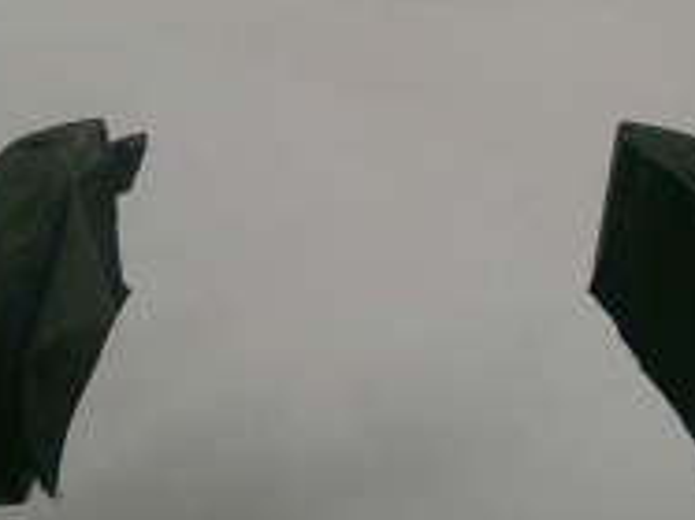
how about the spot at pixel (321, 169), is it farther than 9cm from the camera Yep
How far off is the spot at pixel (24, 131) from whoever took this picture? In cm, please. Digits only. 19.8
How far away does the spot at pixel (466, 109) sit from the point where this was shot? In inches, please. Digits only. 9.3
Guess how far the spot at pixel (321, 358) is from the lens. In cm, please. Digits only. 16.9
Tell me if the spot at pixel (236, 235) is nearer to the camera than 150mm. Nope
